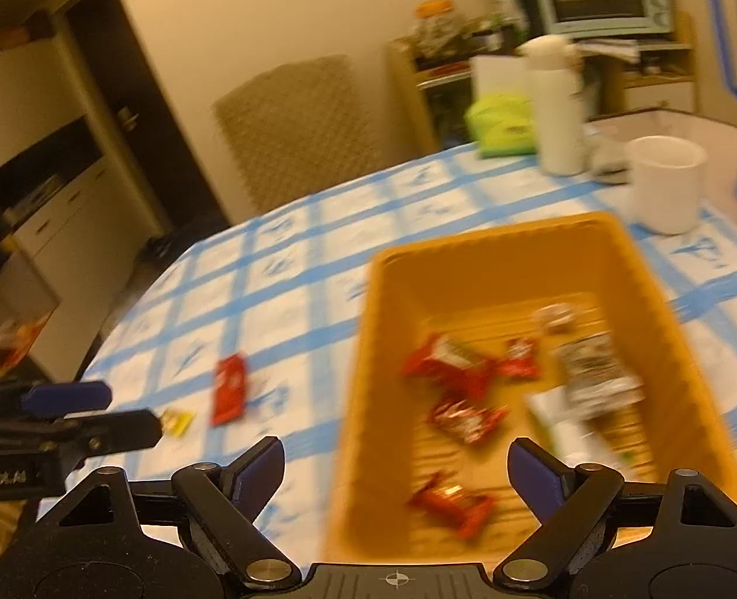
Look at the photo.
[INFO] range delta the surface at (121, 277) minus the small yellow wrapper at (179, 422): 219.6 centimeters
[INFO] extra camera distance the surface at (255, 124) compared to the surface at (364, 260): 68.8 centimeters
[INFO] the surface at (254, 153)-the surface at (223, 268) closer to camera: The surface at (223, 268)
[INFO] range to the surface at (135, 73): 250.7 centimeters
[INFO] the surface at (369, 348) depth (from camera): 29.7 centimeters
